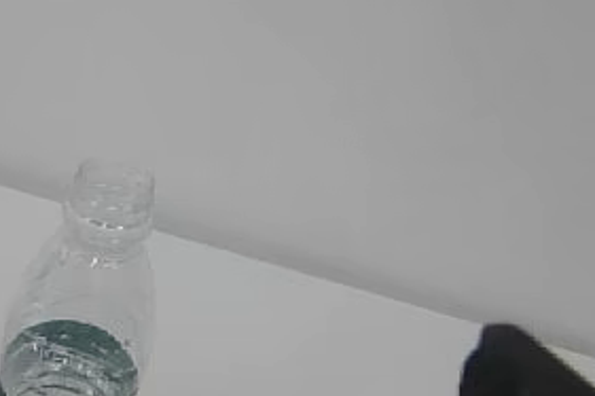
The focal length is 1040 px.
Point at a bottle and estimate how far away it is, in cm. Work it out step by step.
Location: (79, 322)
Endpoints: (5, 347), (141, 381)
Apparent span = √((141 - 5)² + (381 - 347)²) = 140 px
Physical span ≈ 5.4 cm
Distance = focal length · physical span / apparent span = 1040 · 5.4 / 140 = 40.1 cm
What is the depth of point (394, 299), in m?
0.677
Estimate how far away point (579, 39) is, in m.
0.573
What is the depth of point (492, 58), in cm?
58.6
